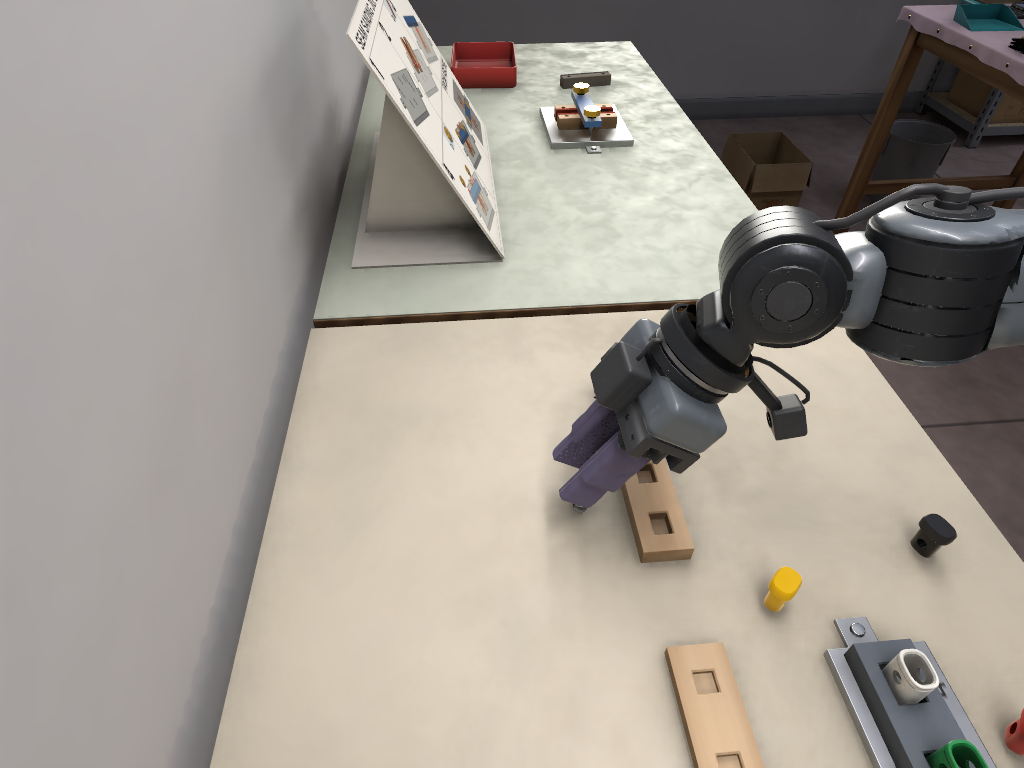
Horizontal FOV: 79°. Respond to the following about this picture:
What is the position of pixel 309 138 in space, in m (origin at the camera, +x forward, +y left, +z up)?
(0.835, 0.270, 0.328)

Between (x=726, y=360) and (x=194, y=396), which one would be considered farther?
(x=194, y=396)

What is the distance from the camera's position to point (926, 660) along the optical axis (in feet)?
1.27

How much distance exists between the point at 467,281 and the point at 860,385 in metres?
0.45

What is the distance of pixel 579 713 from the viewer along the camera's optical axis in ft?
1.34

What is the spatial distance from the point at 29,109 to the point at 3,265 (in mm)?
80

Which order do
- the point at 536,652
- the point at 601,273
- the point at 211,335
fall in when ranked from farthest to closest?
1. the point at 601,273
2. the point at 211,335
3. the point at 536,652

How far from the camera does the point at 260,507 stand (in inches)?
22.23

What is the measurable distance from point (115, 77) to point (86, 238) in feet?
0.36

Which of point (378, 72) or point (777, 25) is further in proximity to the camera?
point (777, 25)

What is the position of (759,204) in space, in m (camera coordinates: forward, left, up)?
(2.431, -0.963, 0.698)

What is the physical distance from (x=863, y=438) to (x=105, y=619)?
0.60 metres

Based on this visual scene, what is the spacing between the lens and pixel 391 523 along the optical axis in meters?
0.52

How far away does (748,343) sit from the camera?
37.2 cm

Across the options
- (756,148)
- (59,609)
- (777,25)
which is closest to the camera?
(59,609)

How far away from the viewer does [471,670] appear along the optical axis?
0.43 m

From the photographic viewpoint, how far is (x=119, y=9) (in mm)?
375

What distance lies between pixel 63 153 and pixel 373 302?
1.396 feet

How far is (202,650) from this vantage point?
0.43m

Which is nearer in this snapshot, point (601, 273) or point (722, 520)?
point (722, 520)

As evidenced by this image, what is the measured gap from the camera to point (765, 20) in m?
2.87

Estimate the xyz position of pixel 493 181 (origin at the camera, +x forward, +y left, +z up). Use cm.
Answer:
(94.3, 2.8, 30.6)

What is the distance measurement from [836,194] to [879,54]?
1.02 m
